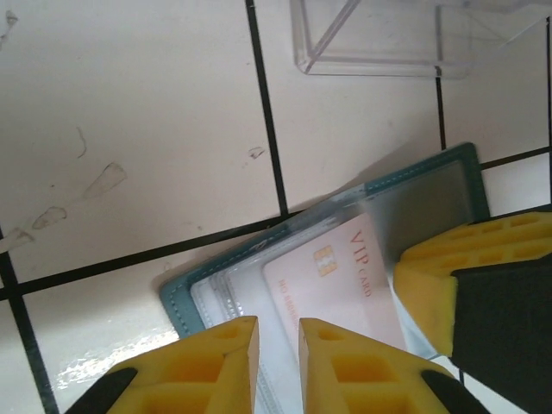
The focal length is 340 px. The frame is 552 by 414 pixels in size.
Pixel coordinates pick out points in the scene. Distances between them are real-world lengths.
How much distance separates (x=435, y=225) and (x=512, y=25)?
0.130 metres

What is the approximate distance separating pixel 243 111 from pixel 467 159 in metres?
0.127

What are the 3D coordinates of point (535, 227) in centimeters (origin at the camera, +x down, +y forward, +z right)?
(0.7, 12.9, 10.0)

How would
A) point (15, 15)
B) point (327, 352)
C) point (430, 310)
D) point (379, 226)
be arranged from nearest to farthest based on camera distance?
point (327, 352)
point (15, 15)
point (430, 310)
point (379, 226)

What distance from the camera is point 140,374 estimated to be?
6.1 cm

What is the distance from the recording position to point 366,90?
0.522ft

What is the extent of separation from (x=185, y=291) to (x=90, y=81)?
3.16 inches

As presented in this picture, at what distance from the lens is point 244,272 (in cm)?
13.2

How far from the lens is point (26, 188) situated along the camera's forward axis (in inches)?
4.27

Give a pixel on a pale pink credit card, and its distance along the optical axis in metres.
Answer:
[336, 276], 0.146 metres

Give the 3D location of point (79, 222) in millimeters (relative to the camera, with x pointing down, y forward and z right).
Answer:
(5, 116, -66)

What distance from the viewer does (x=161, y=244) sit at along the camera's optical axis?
128mm

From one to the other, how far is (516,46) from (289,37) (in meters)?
0.152

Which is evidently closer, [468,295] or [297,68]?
[468,295]

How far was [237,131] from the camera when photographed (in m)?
0.136

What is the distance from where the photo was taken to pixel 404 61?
0.165 metres

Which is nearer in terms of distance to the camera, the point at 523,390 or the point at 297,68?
the point at 523,390

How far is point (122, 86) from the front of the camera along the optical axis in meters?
0.117
